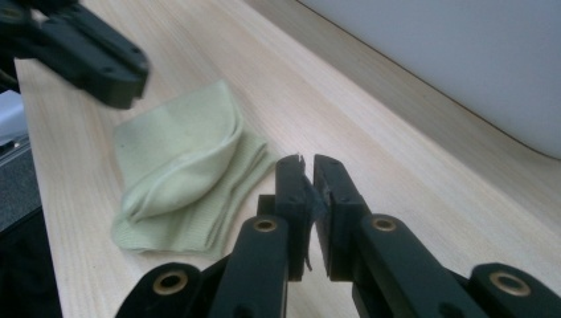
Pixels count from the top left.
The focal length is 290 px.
Prompt: how much behind the folded pale green cloth at (184, 172) is pixel (20, 212)
Use cm. Leave out the unit.
Response: 76.8

Prompt: In this picture, how far from the camera is pixel (521, 264)? Use cm. Leave out the unit.
Response: 12.6

Prompt: the camera and pixel (44, 179) less than 12 cm apart? Answer yes or no.
Response: No.

